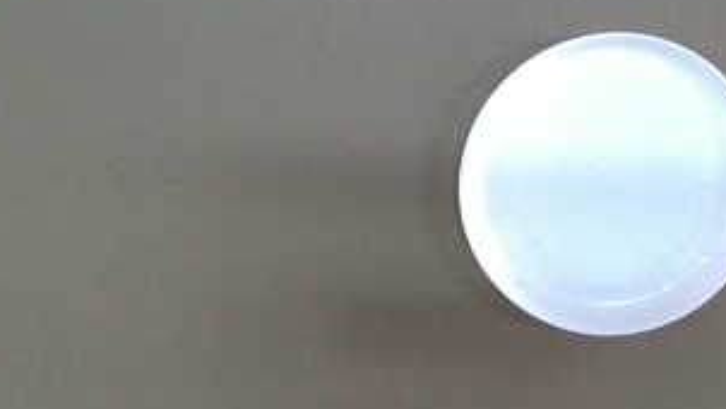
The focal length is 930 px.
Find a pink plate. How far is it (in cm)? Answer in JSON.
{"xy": [614, 186], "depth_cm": 56.8}
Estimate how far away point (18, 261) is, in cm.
57.8
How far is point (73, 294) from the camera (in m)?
0.583
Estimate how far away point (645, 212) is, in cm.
57.1
